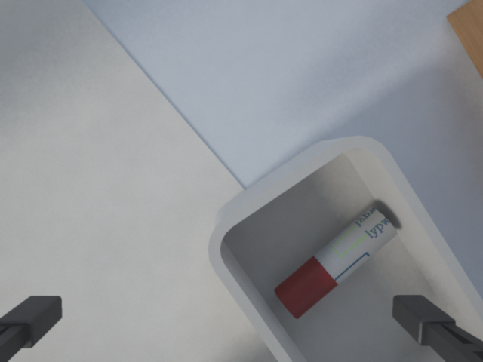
### distance from fingertips to the battery?
a. 13.9 centimeters b. 3.9 centimeters c. 7.4 centimeters
c

### what correction lines the end effector up with the surface at (x=146, y=190)? horizontal and vertical
a. 4.3 centimeters left and 3.0 centimeters up b. 4.3 centimeters right and 3.0 centimeters down c. 4.3 centimeters left and 3.0 centimeters down d. 4.3 centimeters right and 3.0 centimeters up
a

### aim check on the tray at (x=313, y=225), tolerance 2 centimeters
a. Yes b. No
b

### What does the arm have to do, in the gripper's frame, to bring its fingertips to the surface at (x=152, y=27)?
a. 3.9 centimeters right, 11.2 centimeters down and 7.5 centimeters forward b. 3.9 centimeters left, 11.2 centimeters down and 7.5 centimeters forward c. 3.9 centimeters left, 11.2 centimeters up and 7.5 centimeters forward d. 3.9 centimeters right, 11.2 centimeters up and 7.5 centimeters forward
c

### Sideways distance, fingertips to the surface at (x=338, y=231)?
a. 5.7 centimeters right b. 5.7 centimeters left
a

